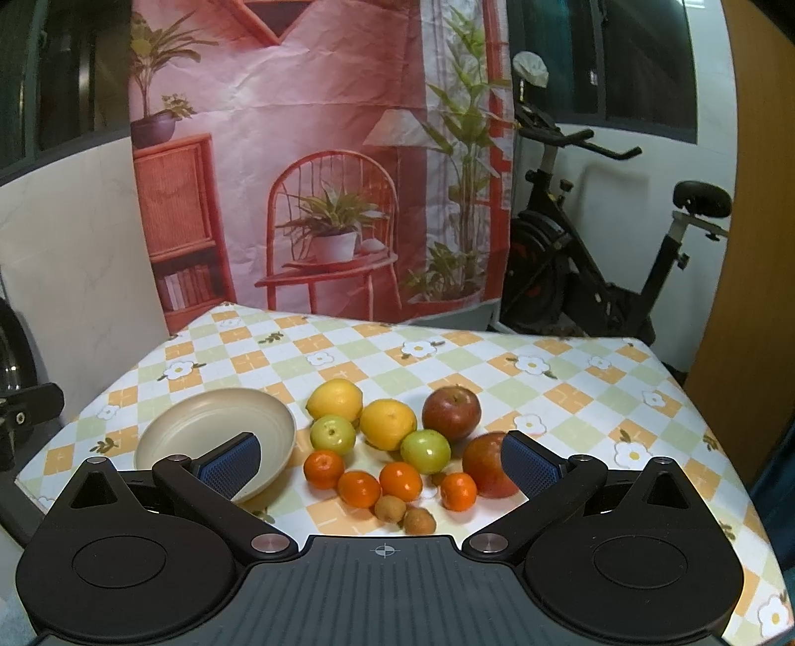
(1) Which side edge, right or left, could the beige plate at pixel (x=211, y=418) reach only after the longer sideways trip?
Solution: right
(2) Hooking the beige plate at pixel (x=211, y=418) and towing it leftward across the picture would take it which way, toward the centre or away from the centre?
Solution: away from the centre
